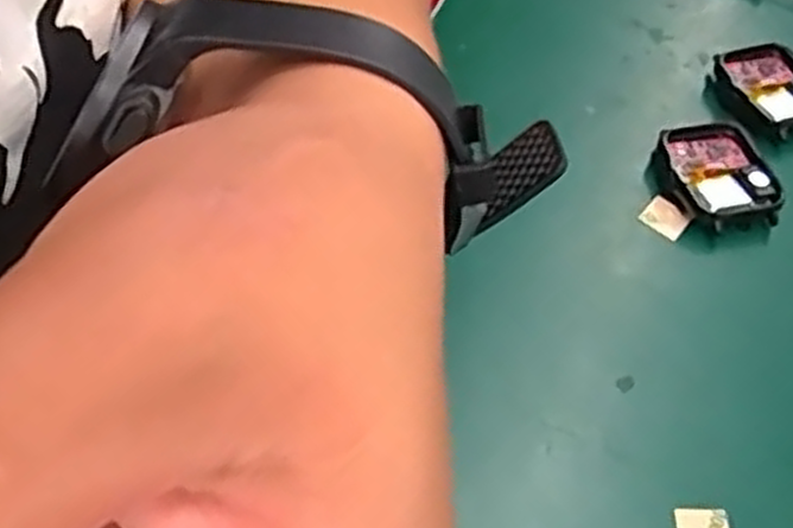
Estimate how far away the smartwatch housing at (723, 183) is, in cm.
34.0
